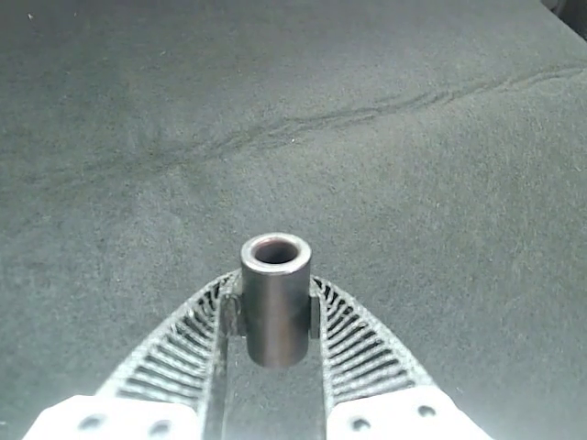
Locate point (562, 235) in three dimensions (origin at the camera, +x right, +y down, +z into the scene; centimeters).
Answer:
(16.9, 1.4, 25.8)

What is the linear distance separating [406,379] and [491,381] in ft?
0.477

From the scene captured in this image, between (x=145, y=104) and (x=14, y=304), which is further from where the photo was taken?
(x=145, y=104)

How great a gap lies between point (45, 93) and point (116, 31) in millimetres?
68

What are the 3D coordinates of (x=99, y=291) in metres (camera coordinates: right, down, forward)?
(-0.085, 0.035, 0.187)

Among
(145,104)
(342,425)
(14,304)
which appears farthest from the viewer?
(145,104)

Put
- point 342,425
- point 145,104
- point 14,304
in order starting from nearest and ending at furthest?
point 342,425, point 14,304, point 145,104

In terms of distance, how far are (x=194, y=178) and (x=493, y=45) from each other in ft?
0.941

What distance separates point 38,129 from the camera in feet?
0.734

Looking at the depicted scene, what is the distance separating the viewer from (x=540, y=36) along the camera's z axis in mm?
377

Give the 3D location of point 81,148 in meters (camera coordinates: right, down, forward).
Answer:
(-0.110, -0.034, 0.222)

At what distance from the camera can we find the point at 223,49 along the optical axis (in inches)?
11.40

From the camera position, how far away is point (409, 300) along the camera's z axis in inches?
8.55

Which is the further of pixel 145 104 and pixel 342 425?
pixel 145 104

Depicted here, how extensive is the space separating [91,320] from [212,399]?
4.74 inches

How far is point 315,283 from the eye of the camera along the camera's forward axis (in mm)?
123

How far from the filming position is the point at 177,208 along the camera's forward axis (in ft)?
0.711

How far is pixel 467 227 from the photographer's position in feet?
0.815

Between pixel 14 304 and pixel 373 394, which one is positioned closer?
pixel 373 394

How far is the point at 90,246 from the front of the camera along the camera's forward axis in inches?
7.70

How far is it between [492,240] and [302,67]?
0.170m

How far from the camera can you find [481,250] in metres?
0.241
